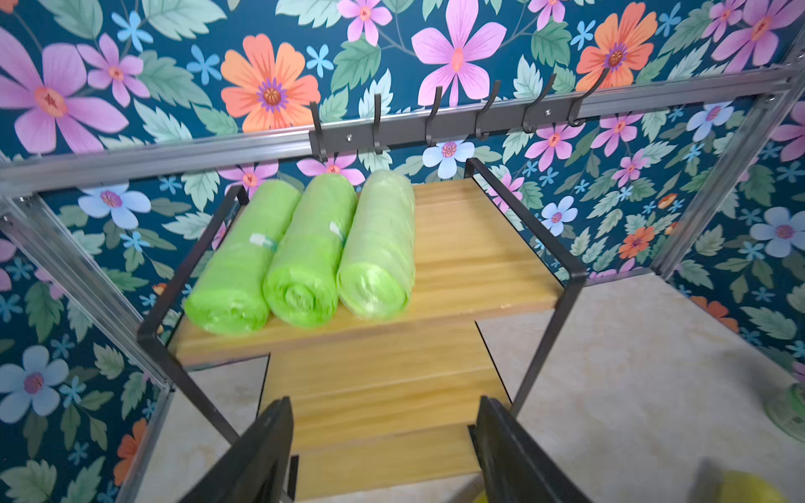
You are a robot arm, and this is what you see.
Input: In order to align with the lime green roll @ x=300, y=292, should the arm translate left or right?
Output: left
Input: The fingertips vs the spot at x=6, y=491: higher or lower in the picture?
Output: higher
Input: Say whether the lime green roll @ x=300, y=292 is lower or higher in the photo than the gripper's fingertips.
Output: higher
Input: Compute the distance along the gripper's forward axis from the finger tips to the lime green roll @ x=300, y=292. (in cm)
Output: 8.5
